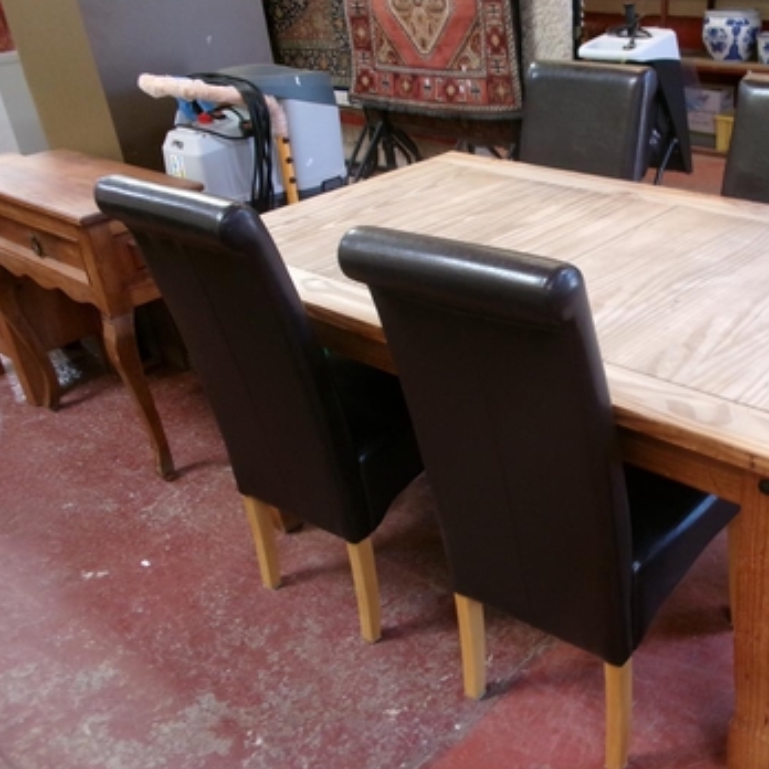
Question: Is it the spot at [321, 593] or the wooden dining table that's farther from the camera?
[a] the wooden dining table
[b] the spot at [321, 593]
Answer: b

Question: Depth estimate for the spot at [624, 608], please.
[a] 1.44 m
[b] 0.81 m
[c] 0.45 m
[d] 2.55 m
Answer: d

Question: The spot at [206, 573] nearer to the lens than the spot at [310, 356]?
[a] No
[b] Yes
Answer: a

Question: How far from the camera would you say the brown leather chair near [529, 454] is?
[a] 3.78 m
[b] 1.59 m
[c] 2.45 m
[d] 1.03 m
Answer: c

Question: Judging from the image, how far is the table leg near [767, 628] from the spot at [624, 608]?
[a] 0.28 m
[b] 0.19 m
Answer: a

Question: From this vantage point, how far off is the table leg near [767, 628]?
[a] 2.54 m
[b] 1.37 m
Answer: a

